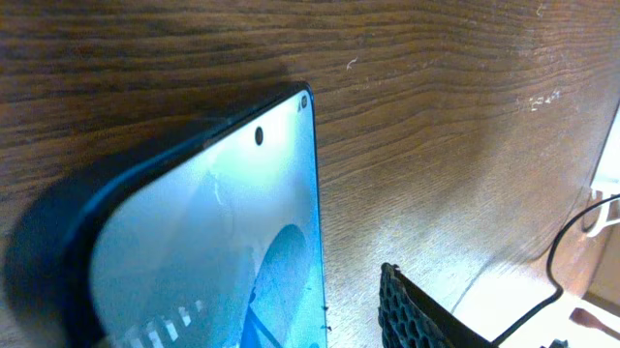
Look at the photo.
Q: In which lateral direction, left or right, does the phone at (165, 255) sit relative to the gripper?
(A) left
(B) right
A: (A) left
